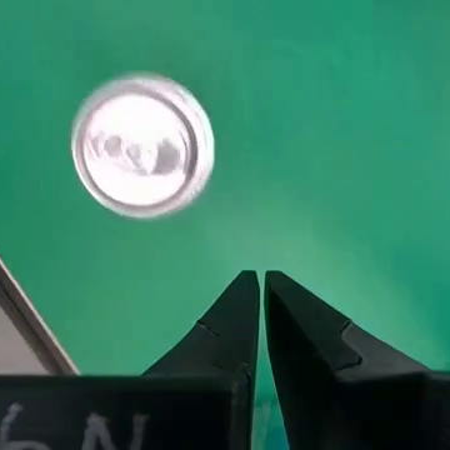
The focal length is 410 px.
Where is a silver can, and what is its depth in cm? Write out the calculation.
Pixel: (141, 133)
Opposite edges: (142, 75), (142, 218)
Size in pixels = 218 − 75 = 143 px
Physical size ≈ 6.2 cm
Distance from the camera = focal length × physical size / size in pixels = 410 × 6.2 / 143 = 17.8 cm
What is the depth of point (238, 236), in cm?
31.2
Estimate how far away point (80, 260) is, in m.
0.32
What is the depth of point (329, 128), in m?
0.29
